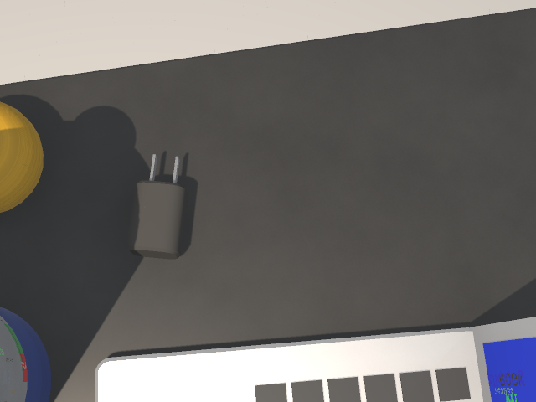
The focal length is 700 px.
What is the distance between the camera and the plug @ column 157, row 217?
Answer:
~14.5 inches.
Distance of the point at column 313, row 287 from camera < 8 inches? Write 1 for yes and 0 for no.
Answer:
0
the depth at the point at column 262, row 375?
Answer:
~14.3 inches.
